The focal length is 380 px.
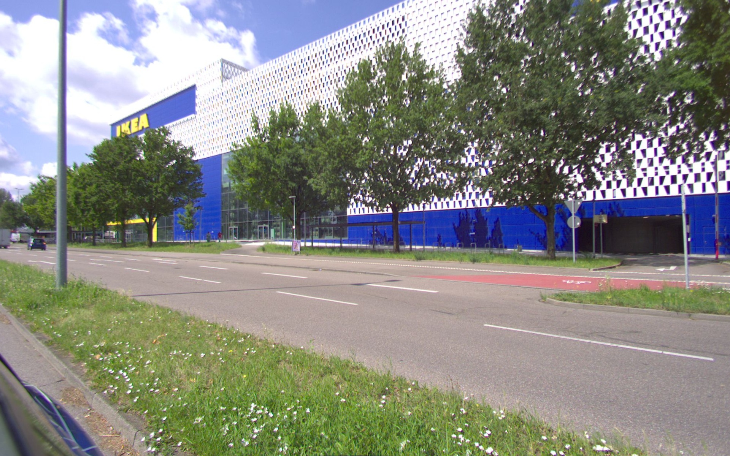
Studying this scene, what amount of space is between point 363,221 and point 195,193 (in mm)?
21797

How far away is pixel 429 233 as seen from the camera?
4252 centimetres

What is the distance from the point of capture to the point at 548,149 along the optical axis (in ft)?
60.5

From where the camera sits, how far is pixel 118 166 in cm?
4623

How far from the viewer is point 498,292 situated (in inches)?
443

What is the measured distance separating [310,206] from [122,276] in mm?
21617

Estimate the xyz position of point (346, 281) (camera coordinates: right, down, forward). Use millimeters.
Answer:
(-471, 2001, 14297)

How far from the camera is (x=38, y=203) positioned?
68.5 meters

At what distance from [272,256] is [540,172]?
822 inches

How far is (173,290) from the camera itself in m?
10.6

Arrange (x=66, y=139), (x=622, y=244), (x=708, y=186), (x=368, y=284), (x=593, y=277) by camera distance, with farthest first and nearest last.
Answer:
(x=622, y=244)
(x=708, y=186)
(x=593, y=277)
(x=368, y=284)
(x=66, y=139)

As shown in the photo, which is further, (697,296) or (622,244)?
(622,244)

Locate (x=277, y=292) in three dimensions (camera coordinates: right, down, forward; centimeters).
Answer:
(-231, 179, 1071)

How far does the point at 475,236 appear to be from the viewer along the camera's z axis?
39.3m

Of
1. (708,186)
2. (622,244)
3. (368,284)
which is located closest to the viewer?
(368,284)

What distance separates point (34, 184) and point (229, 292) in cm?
7701

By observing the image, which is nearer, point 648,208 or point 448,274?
point 448,274

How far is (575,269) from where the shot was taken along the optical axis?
1731 centimetres

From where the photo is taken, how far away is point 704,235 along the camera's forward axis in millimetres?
28620

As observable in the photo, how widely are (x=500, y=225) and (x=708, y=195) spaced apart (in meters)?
15.4

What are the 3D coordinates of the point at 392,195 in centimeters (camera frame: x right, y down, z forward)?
(242, -224, 2770)

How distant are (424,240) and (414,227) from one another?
1.85 metres
